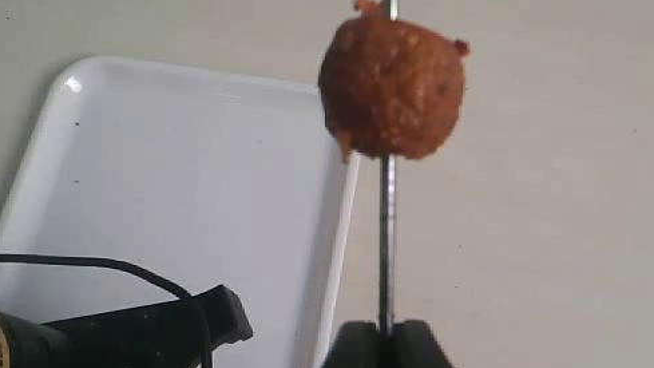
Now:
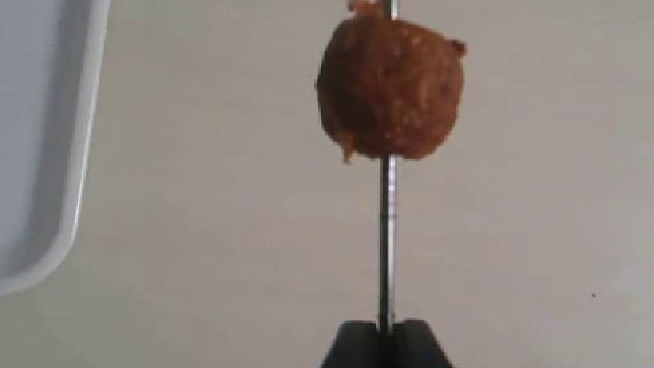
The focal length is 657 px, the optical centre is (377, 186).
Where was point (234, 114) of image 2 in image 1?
out of view
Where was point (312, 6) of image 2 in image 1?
[462, 323]
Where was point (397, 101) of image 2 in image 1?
moved
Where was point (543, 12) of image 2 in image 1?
[652, 343]
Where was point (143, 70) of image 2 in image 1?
hidden
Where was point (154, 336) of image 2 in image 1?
out of view
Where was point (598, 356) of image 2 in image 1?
out of view
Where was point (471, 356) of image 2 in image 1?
out of view
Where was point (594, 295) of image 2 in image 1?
out of view
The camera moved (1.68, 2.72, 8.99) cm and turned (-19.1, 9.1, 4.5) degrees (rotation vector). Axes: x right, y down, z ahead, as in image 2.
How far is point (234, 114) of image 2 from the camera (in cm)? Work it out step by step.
Match in image 1: out of view, so can't triangulate
Depth by eye ≈ 27.4 cm
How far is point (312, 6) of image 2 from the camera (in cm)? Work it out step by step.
Match in image 1: (462, 323)
Lens distortion: small
Without the rotation = (462, 323) rotated by (19.1, -9.1, -4.5) degrees = (358, 98)
Shift in y = 98 − 6 = 92 px
Pixels from centre = 98 − 186 = -88 px
Depth = (focal length × move down − pixels from centre × move ahead) / shift = (657 × 2.72 − (-88) × 8.99) / 92 = (1787.04 − (-791.12)) / 92 = 2578.16 / 92 = 28.0 cm
